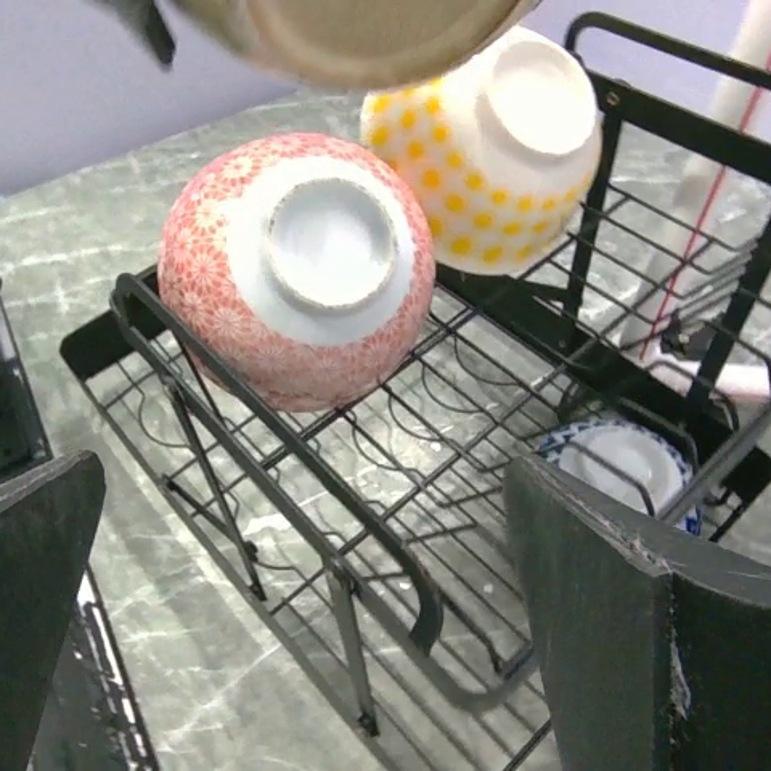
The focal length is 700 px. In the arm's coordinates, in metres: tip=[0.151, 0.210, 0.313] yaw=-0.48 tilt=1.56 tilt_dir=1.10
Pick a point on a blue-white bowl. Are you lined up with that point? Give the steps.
Blue-white bowl: at (615, 440)
Where the gripper would land if lowered straight down: (371, 741)
Gap right in the image: about 0.150 m
Gap up in the image: about 0.154 m
Image right, in the arm's axes = (cos(yaw), sin(yaw)) = (cos(-0.48), sin(-0.48)) = (0.887, -0.462)
Image up, in the arm's axes = (-sin(yaw), cos(yaw)) = (0.462, 0.887)
Move = gap right * image right + gap up * image up = 0.150 * (0.887, -0.462) + 0.154 * (0.462, 0.887) = (0.204, 0.067) m
Target = tip + move = (0.151, 0.210) + (0.204, 0.067) = (0.355, 0.277) m
Distance to move = sqrt(0.204^2 + 0.067^2) = 0.215 m
Lined up (within 0.02 m)? 0.215 >= 0.02, so no
